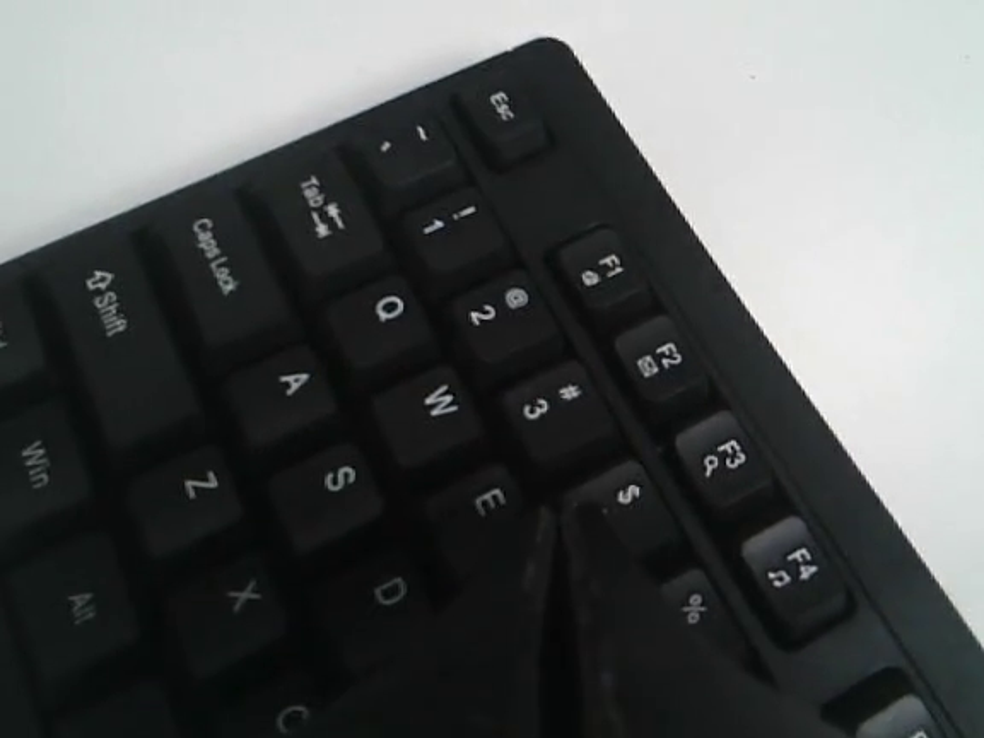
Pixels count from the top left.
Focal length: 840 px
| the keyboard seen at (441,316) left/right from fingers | 0.8 inches to the left |
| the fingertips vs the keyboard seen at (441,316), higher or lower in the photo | lower |
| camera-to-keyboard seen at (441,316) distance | 5.7 inches |
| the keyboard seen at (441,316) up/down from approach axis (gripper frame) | 1.3 inches up |
